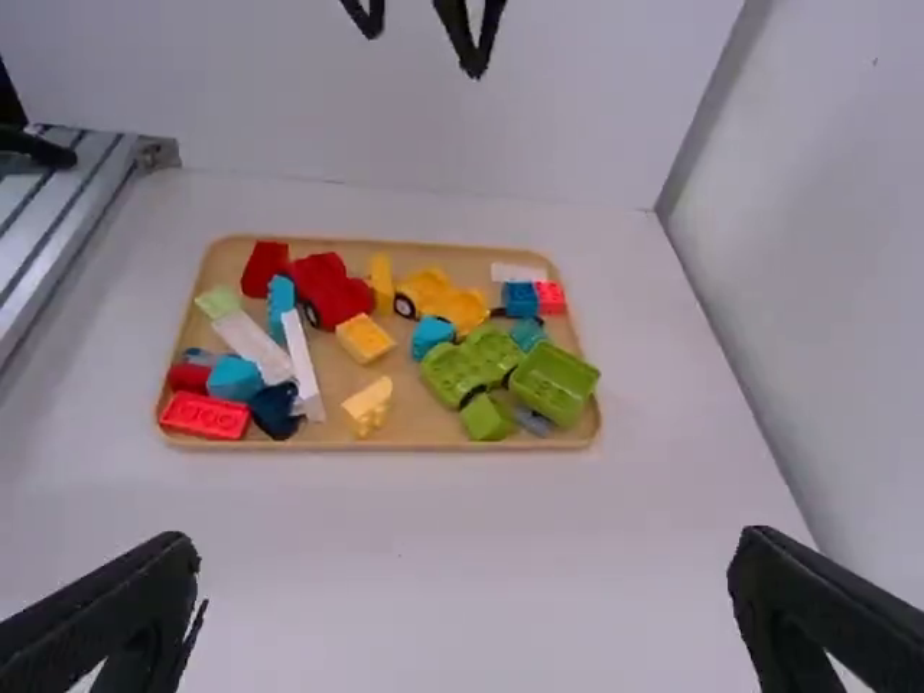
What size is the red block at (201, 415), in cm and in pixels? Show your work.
Actual size ~ 6.5 cm
Endpoints: (165, 407), (245, 425)
Size in the image = sqrt((245 - 165)**2 + (425 - 407)**2) = 82 px
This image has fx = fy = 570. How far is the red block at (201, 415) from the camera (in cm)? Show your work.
Depth = focal length * actual size / size in the image = 570 * 6.5 / 82 = 45.2 cm
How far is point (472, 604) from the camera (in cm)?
39.8
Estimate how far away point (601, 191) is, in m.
0.763
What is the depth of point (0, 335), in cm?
44.5
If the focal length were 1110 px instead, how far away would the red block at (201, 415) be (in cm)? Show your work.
Depth = focal length * actual size / size in the image = 1110 * 6.5 / 82 = 88.0 cm
